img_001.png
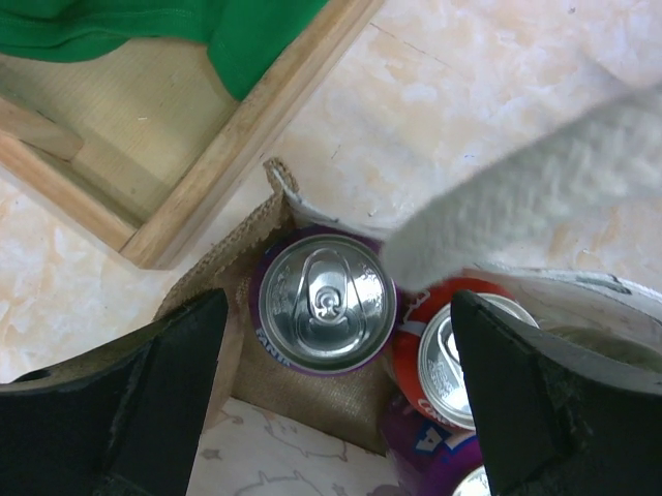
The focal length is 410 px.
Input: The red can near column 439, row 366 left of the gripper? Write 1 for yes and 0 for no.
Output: 0
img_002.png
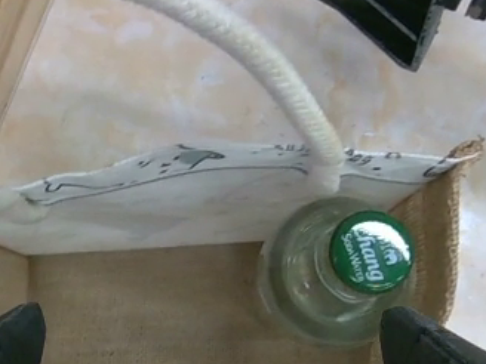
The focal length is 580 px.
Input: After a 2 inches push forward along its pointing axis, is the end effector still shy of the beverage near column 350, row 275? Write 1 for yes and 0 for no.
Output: 0
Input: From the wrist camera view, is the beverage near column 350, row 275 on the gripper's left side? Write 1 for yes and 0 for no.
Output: 0
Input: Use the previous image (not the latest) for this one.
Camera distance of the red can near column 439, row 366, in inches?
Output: 6.3 inches.
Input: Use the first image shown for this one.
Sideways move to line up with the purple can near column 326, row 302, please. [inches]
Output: 0.2 inches left.
